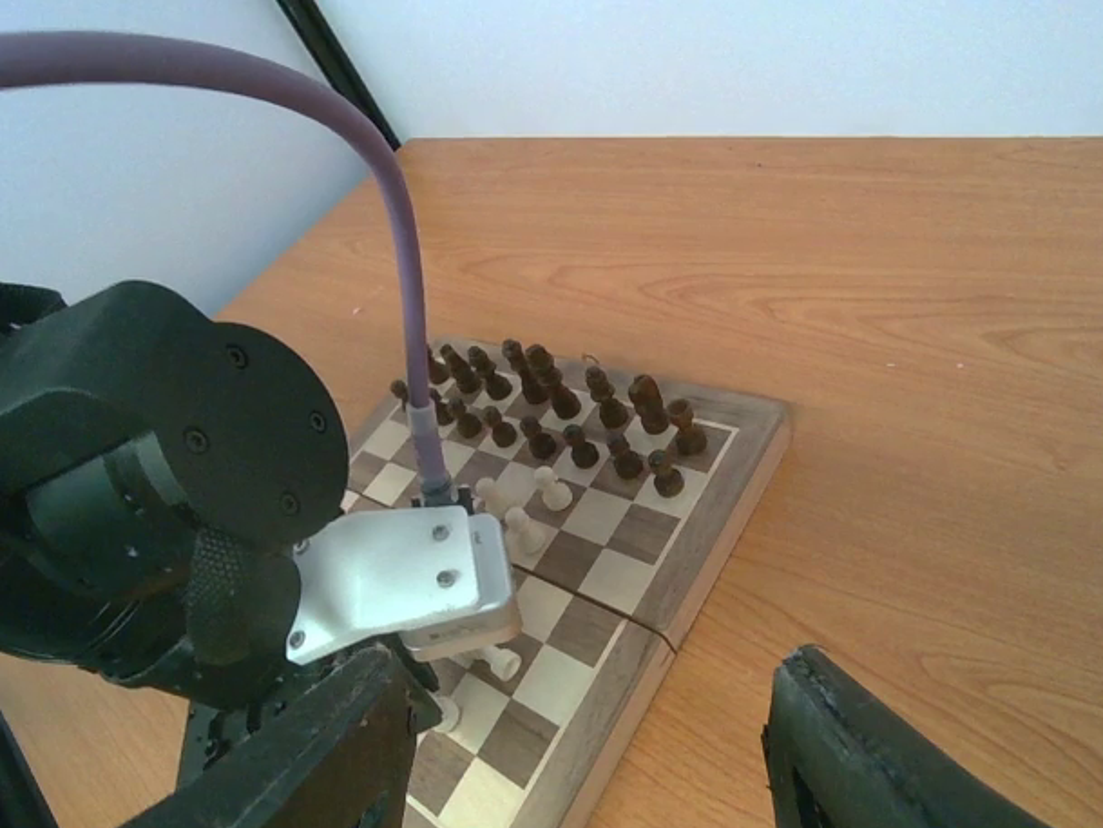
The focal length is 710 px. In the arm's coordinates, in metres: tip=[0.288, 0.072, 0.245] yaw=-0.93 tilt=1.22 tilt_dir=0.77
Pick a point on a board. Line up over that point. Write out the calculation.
Board: at (504, 787)
Where the gripper would land: below the picture
Error right in the picture ≈ -0.117 m
Error up in the picture ≈ 0.056 m
Picture right, in the arm's axes = (cos(yaw), sin(yaw)) = (cos(-0.93), sin(-0.93)) = (0.598, -0.802)
Picture up, in the arm's axes = (-sin(yaw), cos(yaw)) = (0.802, 0.598)
Move = error right * picture right + error up * picture up = -0.117 * (0.598, -0.802) + 0.056 * (0.802, 0.598) = (-0.025, 0.127) m
Target = tip + move = (0.288, 0.072) + (-0.025, 0.127) = (0.263, 0.199) m
Length of the move = sqrt((-0.025)^2 + 0.127^2) = 0.129 m
Lined up already (within 0.02 m)? 0.129 >= 0.02, so no
